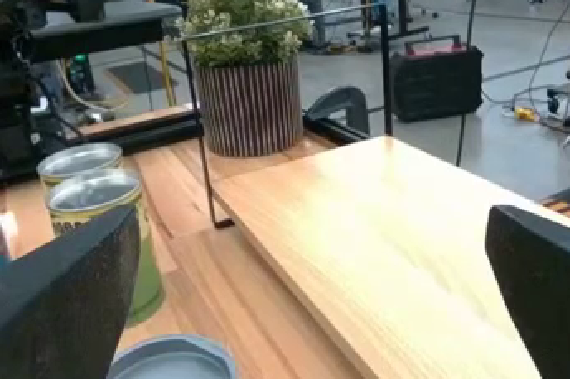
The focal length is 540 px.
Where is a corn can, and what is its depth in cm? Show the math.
Position in the image: (93, 156)
Opposite edges: (39, 176), (120, 148)
Size in the image = √((120 - 39)² + (176 - 148)²) = 86 px
Physical size ≈ 6.8 cm
Distance = focal length · physical size / size in the image = 540 · 6.8 / 86 = 42.7 cm
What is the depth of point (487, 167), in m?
2.347
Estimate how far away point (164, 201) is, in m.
0.578
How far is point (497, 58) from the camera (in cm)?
364.8
